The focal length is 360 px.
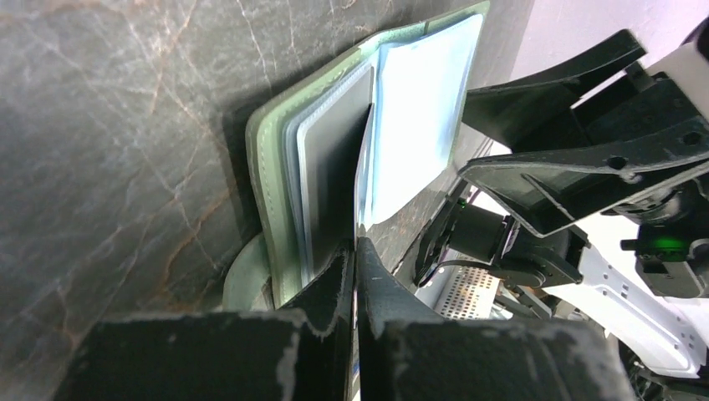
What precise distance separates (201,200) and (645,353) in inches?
20.84

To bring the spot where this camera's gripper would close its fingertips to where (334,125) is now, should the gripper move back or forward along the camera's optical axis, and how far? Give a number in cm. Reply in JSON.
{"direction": "back", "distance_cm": 3.3}

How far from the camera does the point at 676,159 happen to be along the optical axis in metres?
0.177

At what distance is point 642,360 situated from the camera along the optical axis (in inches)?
16.83

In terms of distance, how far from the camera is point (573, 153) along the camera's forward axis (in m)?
0.198

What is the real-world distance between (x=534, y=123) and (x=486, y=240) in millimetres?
193

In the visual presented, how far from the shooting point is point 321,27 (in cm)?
10.6

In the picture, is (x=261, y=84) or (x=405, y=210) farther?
(x=405, y=210)

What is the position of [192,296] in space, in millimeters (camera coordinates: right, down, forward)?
(-46, 26, 98)

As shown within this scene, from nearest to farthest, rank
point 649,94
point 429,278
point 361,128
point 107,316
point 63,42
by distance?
point 63,42, point 107,316, point 361,128, point 649,94, point 429,278

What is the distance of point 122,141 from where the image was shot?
66mm

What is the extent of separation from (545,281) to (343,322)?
1.277ft

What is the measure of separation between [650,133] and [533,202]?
0.073 m

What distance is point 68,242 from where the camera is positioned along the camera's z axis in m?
0.064

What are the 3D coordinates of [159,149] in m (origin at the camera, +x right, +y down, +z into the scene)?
(-0.041, -0.011, 0.073)

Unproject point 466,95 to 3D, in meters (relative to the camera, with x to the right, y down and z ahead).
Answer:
(0.063, -0.063, 0.215)

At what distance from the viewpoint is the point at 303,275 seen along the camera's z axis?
0.129 metres

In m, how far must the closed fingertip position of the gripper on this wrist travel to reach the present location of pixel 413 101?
0.073

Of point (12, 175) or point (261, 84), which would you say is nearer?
point (12, 175)

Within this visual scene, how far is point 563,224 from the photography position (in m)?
0.226

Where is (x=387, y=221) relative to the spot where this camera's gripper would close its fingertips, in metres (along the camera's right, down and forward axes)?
(0.020, -0.005, 0.089)

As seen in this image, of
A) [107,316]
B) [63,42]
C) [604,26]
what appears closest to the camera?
[63,42]

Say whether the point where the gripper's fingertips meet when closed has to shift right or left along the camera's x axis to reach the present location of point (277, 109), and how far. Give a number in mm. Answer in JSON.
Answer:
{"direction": "left", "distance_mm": 19}

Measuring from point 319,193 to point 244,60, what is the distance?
1.87 inches

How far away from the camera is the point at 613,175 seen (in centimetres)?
20.6

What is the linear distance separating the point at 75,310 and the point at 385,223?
18.2 centimetres

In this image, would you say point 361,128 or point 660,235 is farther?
point 660,235
